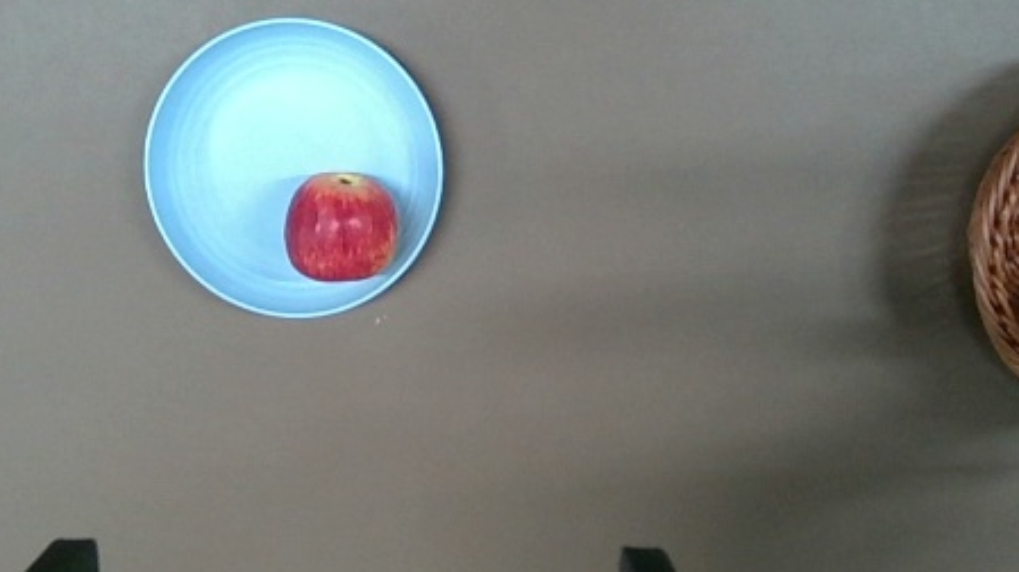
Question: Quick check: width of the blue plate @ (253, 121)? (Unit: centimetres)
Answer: 20.1 cm

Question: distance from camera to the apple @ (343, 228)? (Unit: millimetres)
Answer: 548 mm

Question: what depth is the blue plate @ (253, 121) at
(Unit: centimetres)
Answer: 59.6 cm

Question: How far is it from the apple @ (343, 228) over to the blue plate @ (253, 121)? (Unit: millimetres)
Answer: 110 mm

